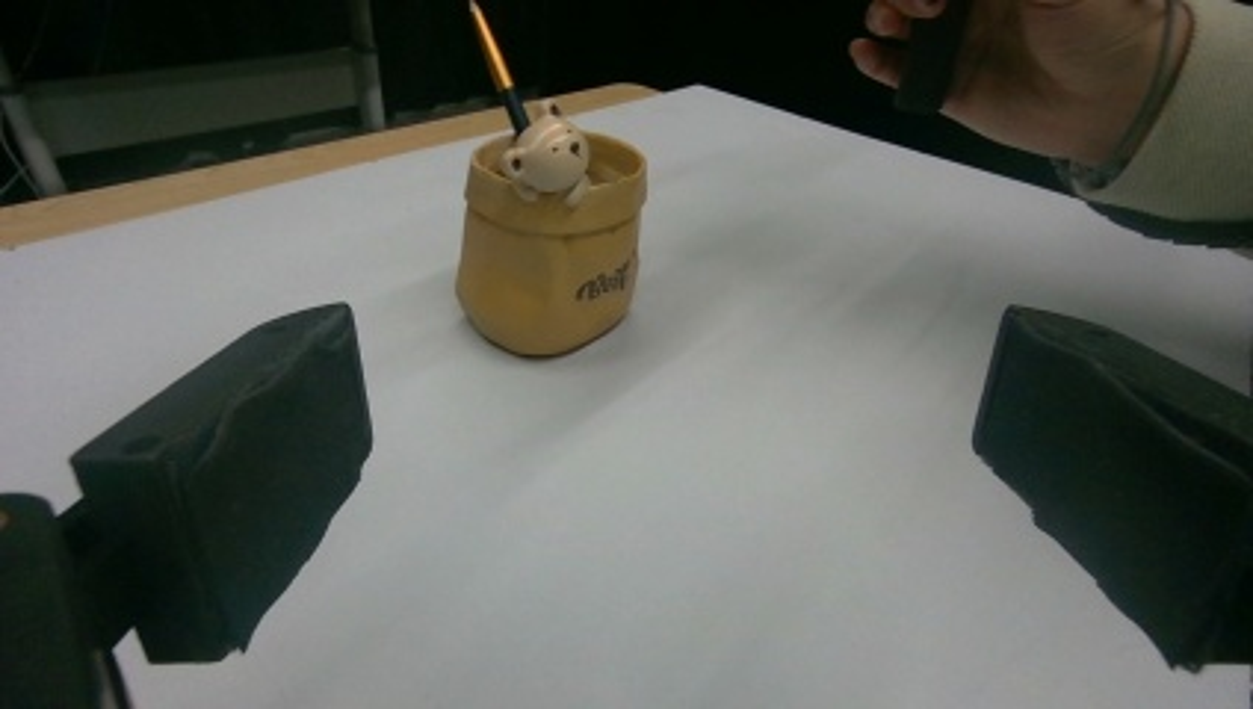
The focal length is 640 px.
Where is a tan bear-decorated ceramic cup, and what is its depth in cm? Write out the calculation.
Location: (551, 252)
Edge pixels: (466, 235), (637, 252)
Apparent size = sqrt((637 - 466)**2 + (252 - 235)**2) = 172 px
Actual size ~ 7.5 cm
Distance from the camera = focal length * actual size / apparent size = 640 * 7.5 / 172 = 27.9 cm
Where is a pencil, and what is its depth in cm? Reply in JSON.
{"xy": [515, 107], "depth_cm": 24.4}
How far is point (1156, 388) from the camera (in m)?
0.067
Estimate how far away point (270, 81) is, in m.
1.607
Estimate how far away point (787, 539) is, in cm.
22.2
